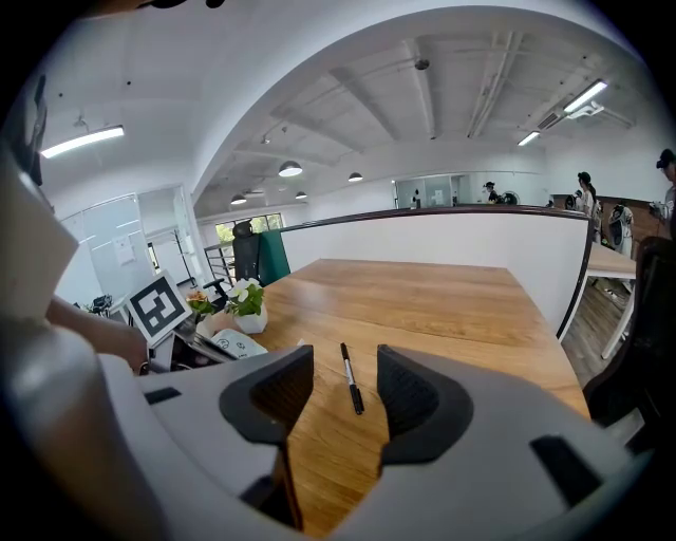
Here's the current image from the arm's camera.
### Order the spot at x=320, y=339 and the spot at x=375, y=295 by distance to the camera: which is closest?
the spot at x=320, y=339

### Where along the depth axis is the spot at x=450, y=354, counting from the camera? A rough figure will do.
0.25 metres

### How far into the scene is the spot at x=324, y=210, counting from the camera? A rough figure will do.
5.92 metres

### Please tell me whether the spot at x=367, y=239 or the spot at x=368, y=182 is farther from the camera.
the spot at x=368, y=182

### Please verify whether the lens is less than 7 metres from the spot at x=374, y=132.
yes

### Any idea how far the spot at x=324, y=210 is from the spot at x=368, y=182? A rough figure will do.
1.94 metres

